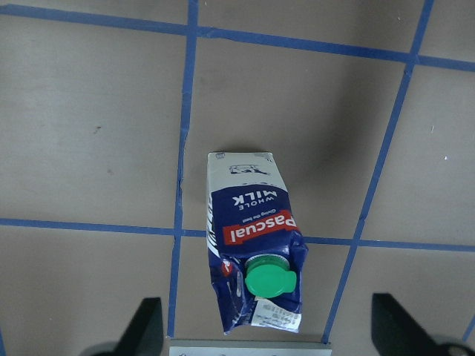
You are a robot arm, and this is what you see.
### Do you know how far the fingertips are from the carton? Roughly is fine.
Approx. 4 in.

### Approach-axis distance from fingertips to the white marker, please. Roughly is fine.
I don't see the white marker anywhere in the frame.

